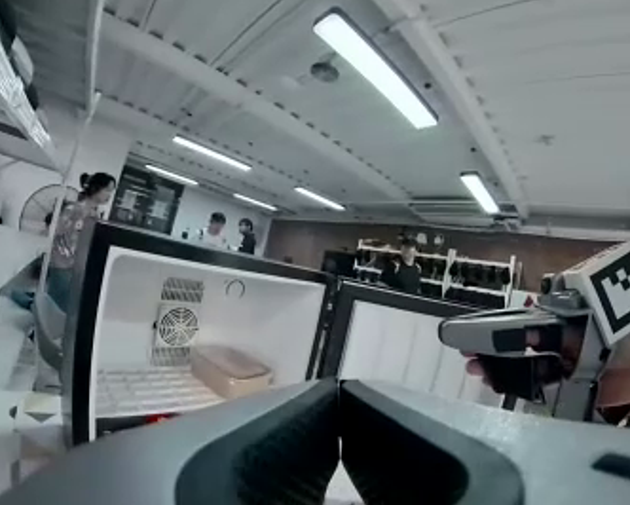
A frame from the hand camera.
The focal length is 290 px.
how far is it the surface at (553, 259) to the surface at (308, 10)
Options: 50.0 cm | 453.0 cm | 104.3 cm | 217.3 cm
453.0 cm
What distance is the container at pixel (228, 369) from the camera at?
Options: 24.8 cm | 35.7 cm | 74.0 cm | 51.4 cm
51.4 cm
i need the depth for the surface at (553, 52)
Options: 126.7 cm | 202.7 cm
126.7 cm
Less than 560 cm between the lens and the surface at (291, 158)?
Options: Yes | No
Yes
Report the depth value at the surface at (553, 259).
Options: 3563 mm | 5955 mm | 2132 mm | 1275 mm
3563 mm
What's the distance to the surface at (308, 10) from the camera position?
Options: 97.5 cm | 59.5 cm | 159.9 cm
159.9 cm
